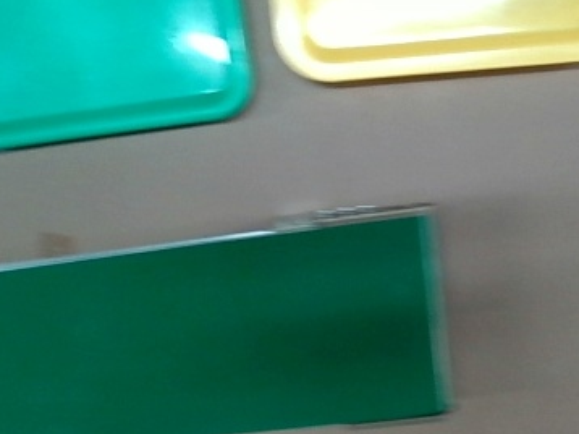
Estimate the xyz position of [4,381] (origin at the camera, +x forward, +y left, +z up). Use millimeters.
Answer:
(487, 217, -126)

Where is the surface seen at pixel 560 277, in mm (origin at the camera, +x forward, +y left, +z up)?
(486, -218, -49)

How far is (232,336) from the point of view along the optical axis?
45.7 centimetres

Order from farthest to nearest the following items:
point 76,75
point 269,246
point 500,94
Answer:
point 76,75 → point 500,94 → point 269,246

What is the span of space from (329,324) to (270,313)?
0.140ft

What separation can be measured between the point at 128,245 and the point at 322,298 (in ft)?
0.60

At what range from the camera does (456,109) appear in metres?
0.48

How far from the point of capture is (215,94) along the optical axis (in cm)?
49.1

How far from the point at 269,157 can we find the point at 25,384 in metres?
0.26

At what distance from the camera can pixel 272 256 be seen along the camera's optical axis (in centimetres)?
44.4

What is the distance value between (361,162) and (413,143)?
1.69 inches

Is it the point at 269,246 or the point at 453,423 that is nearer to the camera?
the point at 269,246

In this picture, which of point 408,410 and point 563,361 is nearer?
point 408,410

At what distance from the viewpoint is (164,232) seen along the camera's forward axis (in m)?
0.53

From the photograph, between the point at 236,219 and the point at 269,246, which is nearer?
the point at 269,246

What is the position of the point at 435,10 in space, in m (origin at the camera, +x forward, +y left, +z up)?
(0.468, -0.110, 0.153)

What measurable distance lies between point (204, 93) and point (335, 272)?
177mm

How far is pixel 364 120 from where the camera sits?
19.23 inches

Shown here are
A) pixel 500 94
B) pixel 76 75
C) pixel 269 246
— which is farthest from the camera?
pixel 76 75

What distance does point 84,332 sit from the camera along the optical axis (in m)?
0.47

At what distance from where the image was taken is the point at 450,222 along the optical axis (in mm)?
492

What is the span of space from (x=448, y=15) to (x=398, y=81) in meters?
0.06

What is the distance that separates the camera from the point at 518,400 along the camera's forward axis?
1.666ft
